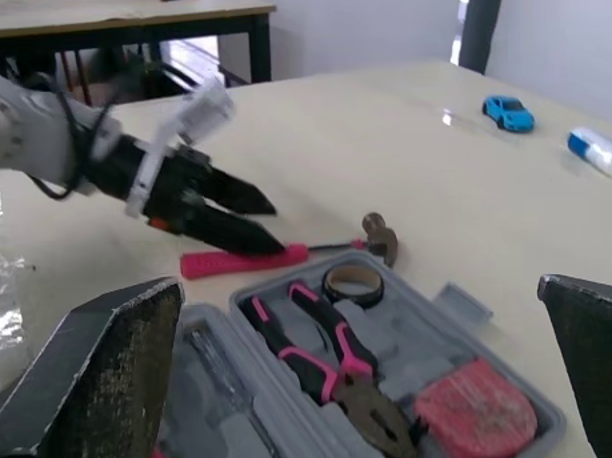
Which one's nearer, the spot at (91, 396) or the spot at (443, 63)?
The spot at (91, 396)
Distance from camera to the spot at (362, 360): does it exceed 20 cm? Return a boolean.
True
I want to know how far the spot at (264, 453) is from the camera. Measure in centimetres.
25.5 cm
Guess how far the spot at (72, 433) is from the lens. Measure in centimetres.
5.9 cm
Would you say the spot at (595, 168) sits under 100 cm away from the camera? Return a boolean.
True
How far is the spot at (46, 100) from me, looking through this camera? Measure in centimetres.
36.2 cm
